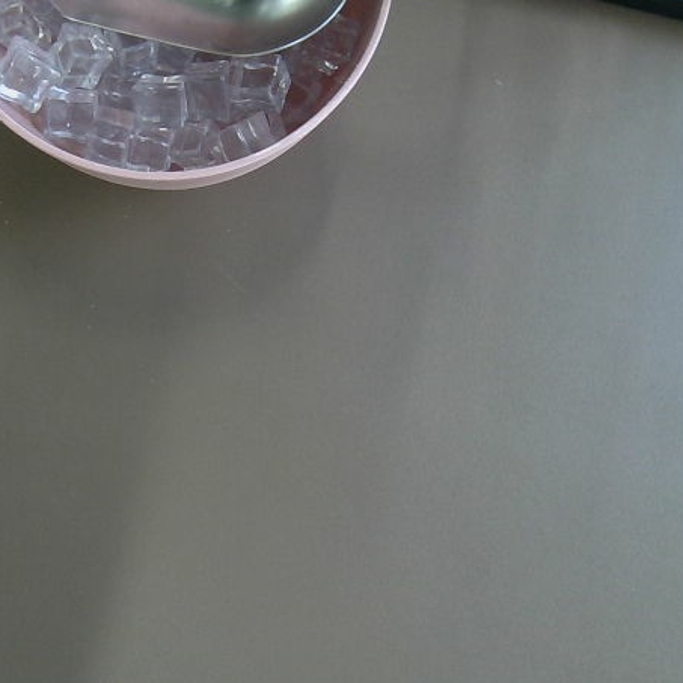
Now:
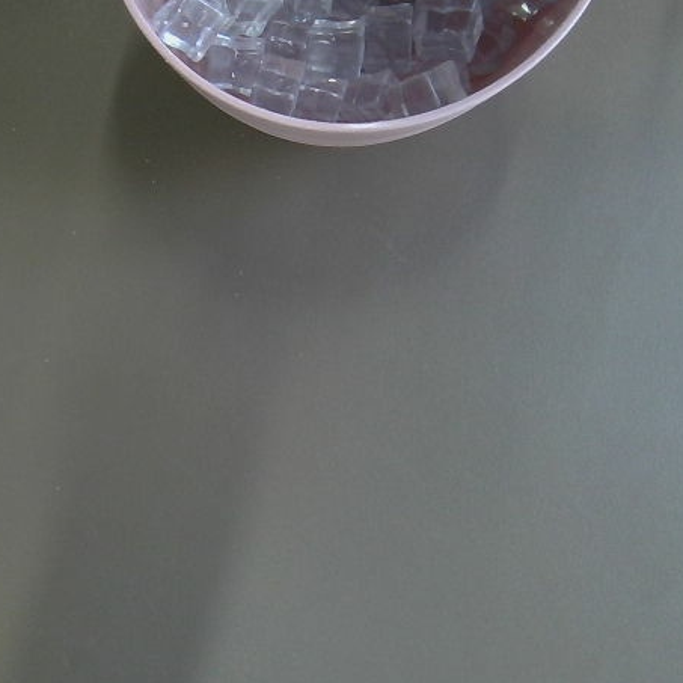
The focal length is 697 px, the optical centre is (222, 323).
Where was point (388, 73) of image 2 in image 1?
[209, 122]
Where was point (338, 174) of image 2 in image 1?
[180, 211]
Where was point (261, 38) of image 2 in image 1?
[95, 90]
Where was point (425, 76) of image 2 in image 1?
[240, 125]
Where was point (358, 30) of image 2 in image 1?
[179, 85]
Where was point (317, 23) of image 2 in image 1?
[144, 77]
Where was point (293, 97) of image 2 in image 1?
[124, 145]
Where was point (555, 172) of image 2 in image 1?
[372, 206]
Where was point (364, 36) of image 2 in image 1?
[185, 91]
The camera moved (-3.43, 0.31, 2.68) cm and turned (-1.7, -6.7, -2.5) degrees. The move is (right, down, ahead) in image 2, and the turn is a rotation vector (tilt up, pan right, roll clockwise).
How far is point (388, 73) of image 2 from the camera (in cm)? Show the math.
In image 1: (209, 122)
Lens distortion: small
With the camera's turn undone = (209, 122) rotated by (1.7, 6.7, 2.5) degrees = (300, 100)
Parallax in x = 300 - 388 = -88 px
Pixels from centre = 300 - 222 = 78 px
Depth = (focal length × move right - pixels from centre × move ahead) / parallax = (697 × (-3.43) - 78 × 2.68) / (-88) = (-2390.71 - 209.04) / (-88) = -2599.75 / (-88) = 29.5 cm
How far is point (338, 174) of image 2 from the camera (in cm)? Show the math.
In image 1: (180, 211)
Lens distortion: small
With the camera's turn undone = (180, 211) rotated by (1.7, 6.7, 2.5) degrees = (267, 190)
Parallax in x = 267 - 338 = -71 px
Pixels from centre = 267 - 222 = 45 px
Depth = (focal length × move right - pixels from centre × move ahead) / parallax = (697 × (-3.43) - 45 × 2.68) / (-71) = (-2390.71 - 120.6) / (-71) = -2511.31 / (-71) = 35.4 cm
